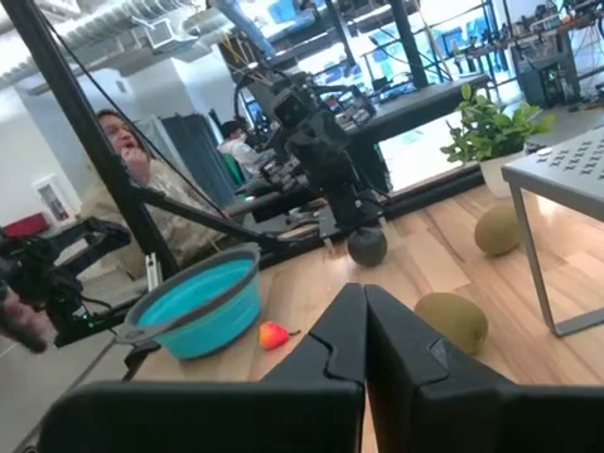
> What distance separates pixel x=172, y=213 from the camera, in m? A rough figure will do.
Approx. 0.84 m
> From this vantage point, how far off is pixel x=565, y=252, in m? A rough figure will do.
Approx. 0.43 m
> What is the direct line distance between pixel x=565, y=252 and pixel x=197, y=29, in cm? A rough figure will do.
Approx. 492 cm
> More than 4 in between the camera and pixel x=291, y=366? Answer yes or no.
No
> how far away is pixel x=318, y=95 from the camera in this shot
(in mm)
Approx. 643 mm
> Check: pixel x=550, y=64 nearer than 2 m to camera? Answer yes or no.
No
